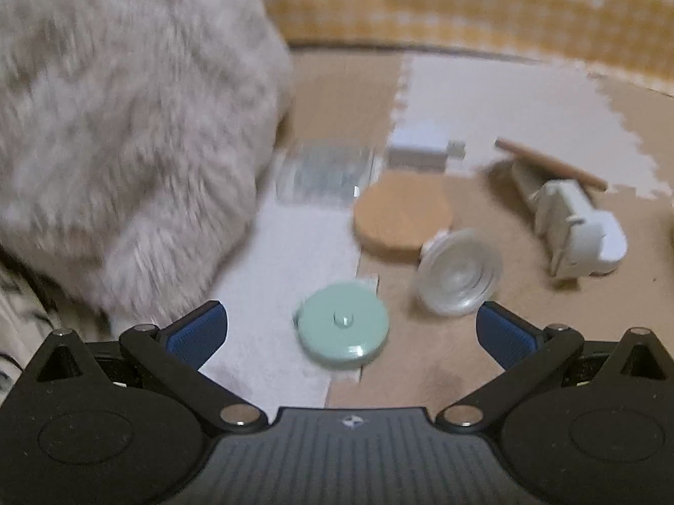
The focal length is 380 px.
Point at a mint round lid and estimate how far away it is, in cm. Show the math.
Position in the image: (342, 323)
Edge pixels: (303, 346), (384, 306)
Size in pixels = sqrt((384 - 303)**2 + (346 - 306)**2) = 90 px
Physical size ~ 4.9 cm
Distance = focal length * physical size / size in pixels = 380 * 4.9 / 90 = 20.7 cm
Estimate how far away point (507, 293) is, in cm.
21.9
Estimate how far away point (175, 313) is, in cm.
19.8
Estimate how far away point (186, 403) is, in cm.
6.2
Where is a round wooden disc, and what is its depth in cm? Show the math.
Position in the image: (401, 211)
Edge pixels: (353, 209), (451, 213)
Size in pixels = sqrt((451 - 353)**2 + (213 - 209)**2) = 98 px
Physical size ~ 6.7 cm
Distance = focal length * physical size / size in pixels = 380 * 6.7 / 98 = 26.0 cm
